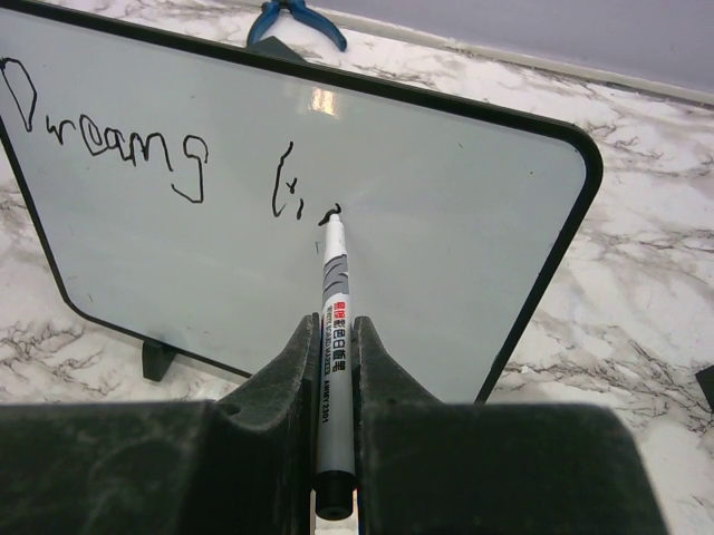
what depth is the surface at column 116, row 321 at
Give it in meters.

I'd say 0.311 m.

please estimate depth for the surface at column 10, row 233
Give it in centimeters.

It's 38.2 cm away.

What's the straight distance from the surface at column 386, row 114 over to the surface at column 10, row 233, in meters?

Looks like 0.384 m.

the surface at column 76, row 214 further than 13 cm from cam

Yes

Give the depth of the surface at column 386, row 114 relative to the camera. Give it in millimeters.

173 mm.

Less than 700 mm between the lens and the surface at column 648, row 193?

Yes

